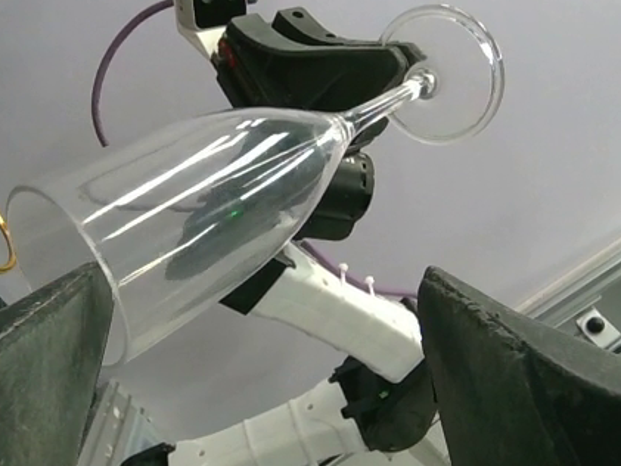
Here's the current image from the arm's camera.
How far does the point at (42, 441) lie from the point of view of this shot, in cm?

9.8 centimetres

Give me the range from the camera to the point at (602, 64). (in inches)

31.2 inches

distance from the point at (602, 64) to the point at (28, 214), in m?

0.822 metres

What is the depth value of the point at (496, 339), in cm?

9.6 centimetres

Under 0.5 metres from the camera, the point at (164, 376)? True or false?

false

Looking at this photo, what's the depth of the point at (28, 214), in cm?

15.6 centimetres

